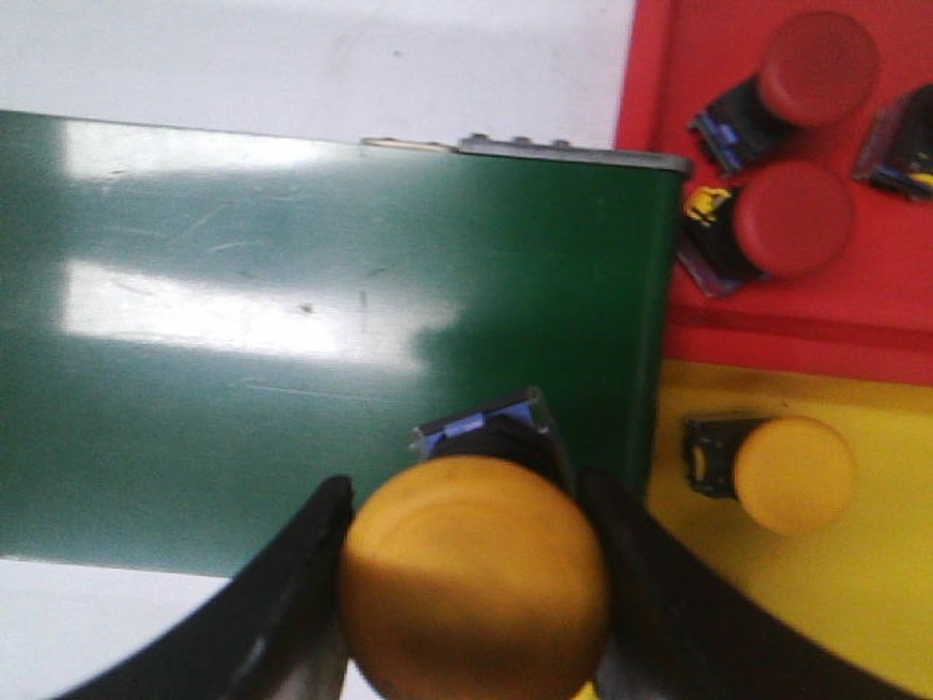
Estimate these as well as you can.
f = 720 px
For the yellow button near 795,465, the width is 0.04 m.
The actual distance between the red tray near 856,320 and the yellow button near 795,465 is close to 0.11 m.
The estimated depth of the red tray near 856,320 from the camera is 0.31 m.
